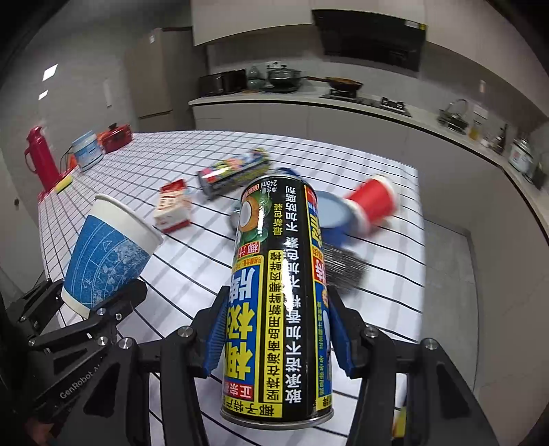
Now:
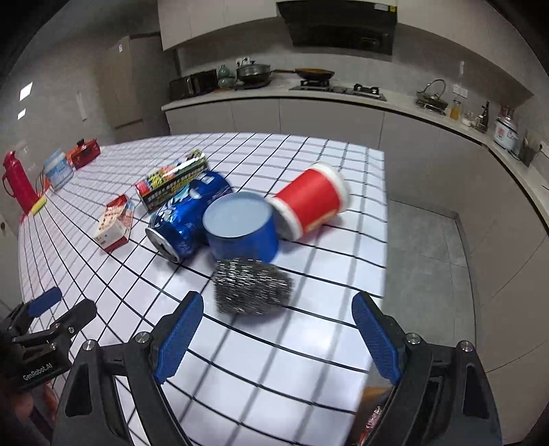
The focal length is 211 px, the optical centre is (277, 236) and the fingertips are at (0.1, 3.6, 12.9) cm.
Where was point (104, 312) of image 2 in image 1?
[169, 291]
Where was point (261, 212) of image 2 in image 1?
[340, 210]
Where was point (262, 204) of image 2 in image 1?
[336, 203]
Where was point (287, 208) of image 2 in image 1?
[359, 208]
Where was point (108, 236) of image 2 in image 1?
[172, 217]
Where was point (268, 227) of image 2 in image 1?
[346, 222]
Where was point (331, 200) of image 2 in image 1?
[386, 206]
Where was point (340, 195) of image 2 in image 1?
[393, 203]
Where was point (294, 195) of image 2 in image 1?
[362, 198]
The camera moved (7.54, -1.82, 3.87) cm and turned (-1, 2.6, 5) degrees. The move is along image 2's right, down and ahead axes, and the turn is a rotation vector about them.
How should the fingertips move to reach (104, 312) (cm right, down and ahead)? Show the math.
Same point in image 1: (169, 291)
Lens distortion: too large to triangulate
Depth ~ 17.9 cm
Right of the camera ~ -21.0 cm
Down from the camera ~ 9.2 cm
From the fingertips = (right, down, depth) - fingertips = (-21.0, 9.2, 17.9) - (0.1, 3.6, 12.9) = (-21.1, 5.6, 5.0) cm
Would the fingertips close on that exact spot? no
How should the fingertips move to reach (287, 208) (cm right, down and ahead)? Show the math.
Same point in image 1: (359, 208)
Lens distortion: too large to triangulate
Depth ~ 20.6 cm
Right of the camera = (x - centre x) * depth / focal length = (287 - 277) * 20.6 / 211 = 1.0 cm
Down from the camera = (y - centre y) * depth / focal length = (208 - 236) * 20.6 / 211 = -2.7 cm
From the fingertips = (right, down, depth) - fingertips = (1.0, -2.7, 20.6) - (0.1, 3.6, 12.9) = (0.9, -6.3, 7.7) cm
Would the fingertips close on that exact spot? no
